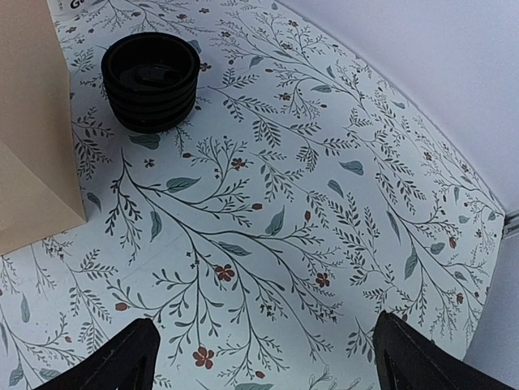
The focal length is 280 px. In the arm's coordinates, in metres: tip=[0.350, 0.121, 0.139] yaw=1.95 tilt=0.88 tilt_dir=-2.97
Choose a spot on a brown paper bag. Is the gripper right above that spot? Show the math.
Brown paper bag: at (40, 195)
Where the gripper would land: (228, 320)
Error right in the picture ≈ -0.139 m
Error up in the picture ≈ 0.070 m
Picture right, in the arm's axes = (cos(yaw), sin(yaw)) = (cos(1.95), sin(1.95)) = (-0.370, 0.929)
Picture up, in the arm's axes = (-sin(yaw), cos(yaw)) = (-0.929, -0.370)
Move = error right × picture right + error up × picture up = -0.139 × (-0.370, 0.929) + 0.070 × (-0.929, -0.370) = (-0.014, -0.155) m
New position = tip + move = (0.350, 0.121) + (-0.014, -0.155) = (0.336, -0.034) m
Length of the move = √((-0.014)² + (-0.155)²) = 0.156 m
Lined up (within 0.02 m)? 0.156 ≥ 0.02, so no
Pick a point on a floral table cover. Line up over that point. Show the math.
Floral table cover: at (306, 206)
Where the gripper would land: (228, 320)
Error right in the picture ≈ 0.076 m
Error up in the picture ≈ 0.105 m
Picture right, in the arm's axes = (cos(yaw), sin(yaw)) = (cos(1.95), sin(1.95)) = (-0.370, 0.929)
Picture up, in the arm's axes = (-sin(yaw), cos(yaw)) = (-0.929, -0.370)
Move = error right × picture right + error up × picture up = 0.076 × (-0.370, 0.929) + 0.105 × (-0.929, -0.370) = (-0.126, 0.032) m
New position = tip + move = (0.350, 0.121) + (-0.126, 0.032) = (0.224, 0.153) m
Length of the move = √((-0.126)² + 0.032²) = 0.130 m
Already lined up (within 0.02 m)? 0.130 ≥ 0.02, so no
